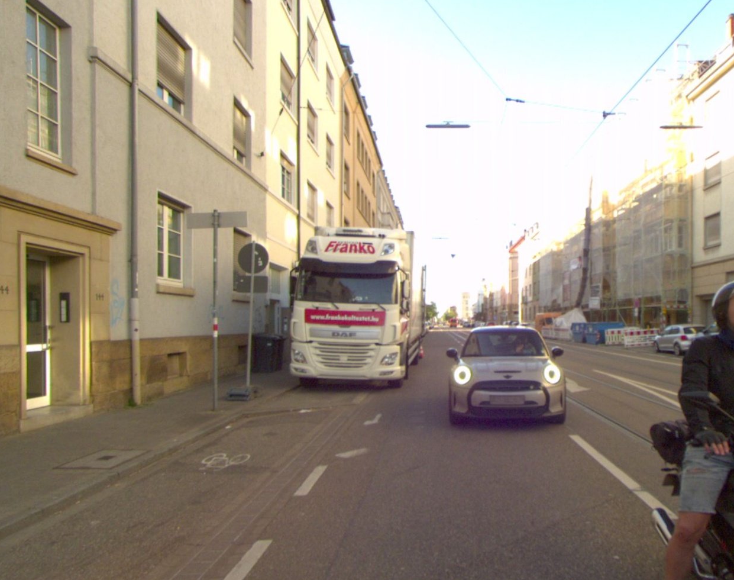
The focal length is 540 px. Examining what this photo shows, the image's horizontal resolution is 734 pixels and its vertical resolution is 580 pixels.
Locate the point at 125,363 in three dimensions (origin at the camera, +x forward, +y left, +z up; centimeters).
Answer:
(974, 384, -126)

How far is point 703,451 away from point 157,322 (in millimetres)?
10347

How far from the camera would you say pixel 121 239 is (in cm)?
992

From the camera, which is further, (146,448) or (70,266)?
(70,266)

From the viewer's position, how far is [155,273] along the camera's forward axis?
35.8 feet

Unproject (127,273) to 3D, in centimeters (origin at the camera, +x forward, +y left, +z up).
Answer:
(986, 381, 22)

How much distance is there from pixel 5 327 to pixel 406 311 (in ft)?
22.8

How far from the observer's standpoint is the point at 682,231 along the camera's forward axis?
2825 centimetres

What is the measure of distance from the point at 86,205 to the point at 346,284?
4.82 m

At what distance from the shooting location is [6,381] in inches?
289

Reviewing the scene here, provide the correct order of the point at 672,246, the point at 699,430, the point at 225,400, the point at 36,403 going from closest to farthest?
the point at 699,430 < the point at 36,403 < the point at 225,400 < the point at 672,246

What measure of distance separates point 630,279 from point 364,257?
2813 cm

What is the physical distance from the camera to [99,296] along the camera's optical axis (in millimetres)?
9221

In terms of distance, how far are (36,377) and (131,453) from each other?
3.11 meters

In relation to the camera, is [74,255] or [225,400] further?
[225,400]

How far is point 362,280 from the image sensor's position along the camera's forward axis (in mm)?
11860

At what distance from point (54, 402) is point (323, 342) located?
4.73m

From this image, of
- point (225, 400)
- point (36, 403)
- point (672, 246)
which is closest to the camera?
point (36, 403)

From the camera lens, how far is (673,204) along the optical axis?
2859 cm

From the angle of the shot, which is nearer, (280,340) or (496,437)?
(496,437)

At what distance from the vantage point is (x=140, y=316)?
34.1 ft

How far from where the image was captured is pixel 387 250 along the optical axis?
12.0m

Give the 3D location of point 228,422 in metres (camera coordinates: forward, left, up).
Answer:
(8.92, 2.07, -2.12)
